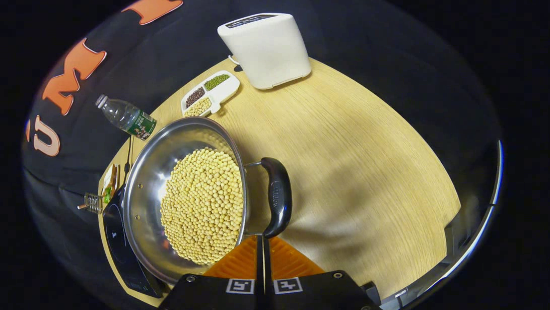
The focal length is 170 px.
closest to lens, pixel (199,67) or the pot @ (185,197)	The pot @ (185,197)
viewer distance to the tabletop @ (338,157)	18.9 cm
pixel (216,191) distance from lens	20.8 cm
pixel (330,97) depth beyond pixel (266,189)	3.7 cm
